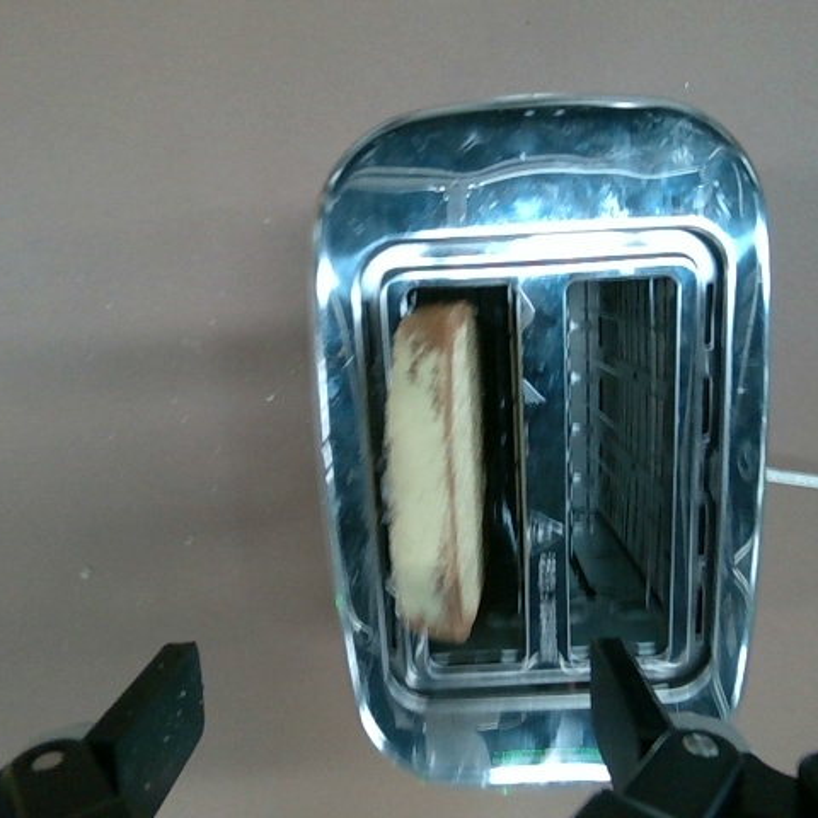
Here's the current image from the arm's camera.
wrist-cam TCP alignment to the toaster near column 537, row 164 - 0.041 metres right, 0.130 metres up
the toast offset left or right of the fingertips - 0.011 metres right
required vertical TCP shift to the toast, wrist frame - 0.024 metres up
